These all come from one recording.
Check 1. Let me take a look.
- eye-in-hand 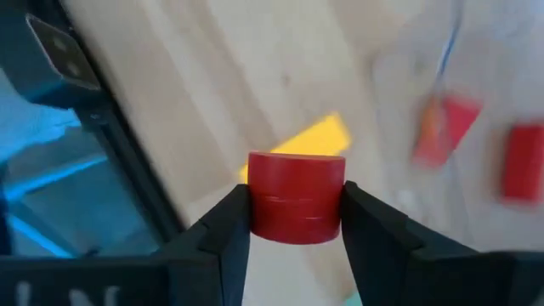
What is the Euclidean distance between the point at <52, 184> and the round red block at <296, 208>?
21.2cm
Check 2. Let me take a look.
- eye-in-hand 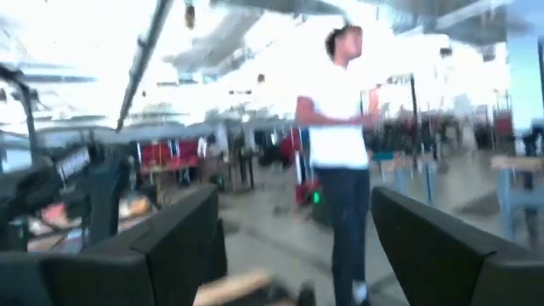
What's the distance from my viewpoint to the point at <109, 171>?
53.9cm
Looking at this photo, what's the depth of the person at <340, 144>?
149.5cm
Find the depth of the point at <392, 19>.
387.1cm
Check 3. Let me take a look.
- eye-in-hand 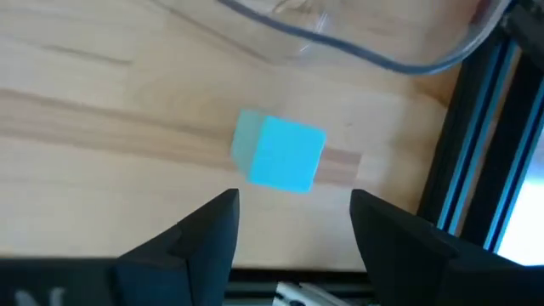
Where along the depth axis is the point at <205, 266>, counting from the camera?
6.6cm
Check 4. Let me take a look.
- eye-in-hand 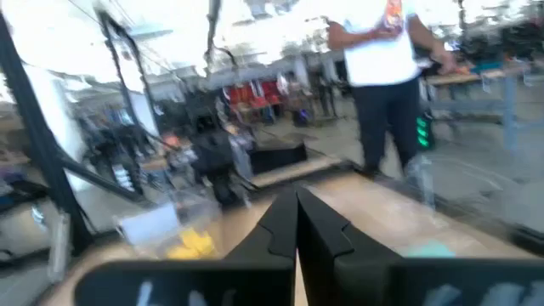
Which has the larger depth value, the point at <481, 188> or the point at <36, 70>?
the point at <36, 70>
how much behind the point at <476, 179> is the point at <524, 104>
118.0cm
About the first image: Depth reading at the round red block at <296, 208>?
9.1cm
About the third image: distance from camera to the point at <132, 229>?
17.1cm
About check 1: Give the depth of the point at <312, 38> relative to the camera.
23.1cm
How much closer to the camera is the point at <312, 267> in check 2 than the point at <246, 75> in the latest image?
290.4cm
